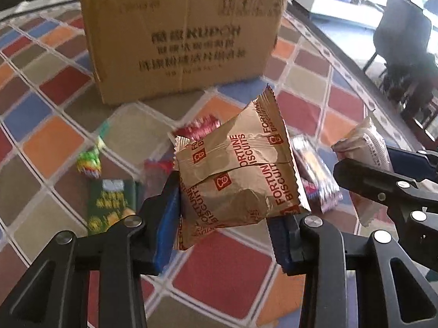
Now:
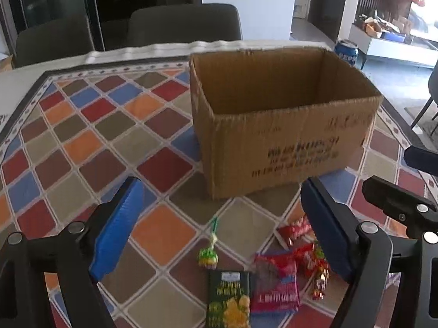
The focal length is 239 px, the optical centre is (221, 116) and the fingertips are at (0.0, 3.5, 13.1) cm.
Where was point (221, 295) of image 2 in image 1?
[102, 208]
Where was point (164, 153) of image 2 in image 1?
[67, 71]
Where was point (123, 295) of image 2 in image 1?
[9, 215]
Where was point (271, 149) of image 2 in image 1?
[154, 32]
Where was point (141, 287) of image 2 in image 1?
[26, 205]
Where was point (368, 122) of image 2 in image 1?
[277, 14]
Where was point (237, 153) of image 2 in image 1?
[113, 33]
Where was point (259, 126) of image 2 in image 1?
out of view
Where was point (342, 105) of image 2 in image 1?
out of view
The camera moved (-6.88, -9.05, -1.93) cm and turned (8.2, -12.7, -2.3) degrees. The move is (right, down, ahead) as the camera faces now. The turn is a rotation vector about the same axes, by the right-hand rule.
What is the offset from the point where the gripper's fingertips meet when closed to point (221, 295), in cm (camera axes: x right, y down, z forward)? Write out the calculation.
In image 1: (102, 208)
Lens distortion: too large to triangulate
Estimated depth: about 20.8 cm
Right of the camera: about 0.0 cm
Down from the camera: about 19.6 cm
From the fingertips = (right, down, depth) - fingertips = (0.0, 19.6, 20.8) - (0.0, 3.5, 13.1) = (0.0, 16.1, 7.7) cm
Is that point where the fingertips would close? no
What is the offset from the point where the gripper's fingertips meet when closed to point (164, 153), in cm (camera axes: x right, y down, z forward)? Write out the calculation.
In image 1: (67, 71)
Lens distortion: too large to triangulate
Estimated depth: about 38.0 cm
Right of the camera: about -9.4 cm
Down from the camera: about 6.1 cm
From the fingertips = (right, down, depth) - fingertips = (-9.4, 6.1, 38.0) - (0.0, 3.5, 13.1) = (-9.4, 2.6, 24.9) cm
Is that point where the fingertips would close? no
